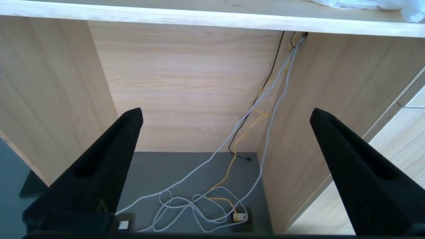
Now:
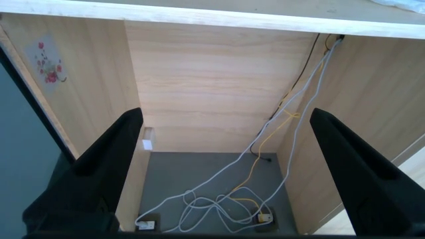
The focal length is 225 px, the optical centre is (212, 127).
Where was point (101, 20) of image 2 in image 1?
[54, 19]
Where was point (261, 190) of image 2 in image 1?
[237, 190]
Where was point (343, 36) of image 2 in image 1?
[307, 34]
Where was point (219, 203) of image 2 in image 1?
[194, 203]
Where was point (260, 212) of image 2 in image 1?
[235, 211]
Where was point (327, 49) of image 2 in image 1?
[292, 46]
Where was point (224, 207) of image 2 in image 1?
[199, 206]
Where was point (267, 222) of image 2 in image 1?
[242, 222]
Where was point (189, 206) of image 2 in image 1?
[164, 206]
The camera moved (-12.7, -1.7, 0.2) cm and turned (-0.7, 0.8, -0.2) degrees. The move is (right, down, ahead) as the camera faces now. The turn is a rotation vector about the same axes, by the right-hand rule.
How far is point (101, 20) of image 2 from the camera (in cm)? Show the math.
In image 1: (54, 19)
Lens distortion: small
Without the rotation = (54, 19) rotated by (0.7, -0.8, 0.2) degrees = (49, 14)
Shift in x = 49 - 101 = -52 px
Pixels from centre = 49 - 212 = -163 px
Depth = (focal length * move right - pixels from centre * move ahead) / shift = (225 * (-12.7) - (-163) * 0.2) / (-52) = (-2857.5 - (-32.6)) / (-52) = -2824.9 / (-52) = 54.3 cm
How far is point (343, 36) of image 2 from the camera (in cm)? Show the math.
In image 1: (307, 34)
Lens distortion: small
Without the rotation = (307, 34) rotated by (0.7, -0.8, 0.2) degrees = (304, 32)
Shift in x = 304 - 343 = -39 px
Pixels from centre = 304 - 212 = 92 px
Depth = (focal length * move right - pixels from centre * move ahead) / shift = (225 * (-12.7) - 92 * 0.2) / (-39) = (-2857.5 - 18.4) / (-39) = -2875.9 / (-39) = 73.7 cm
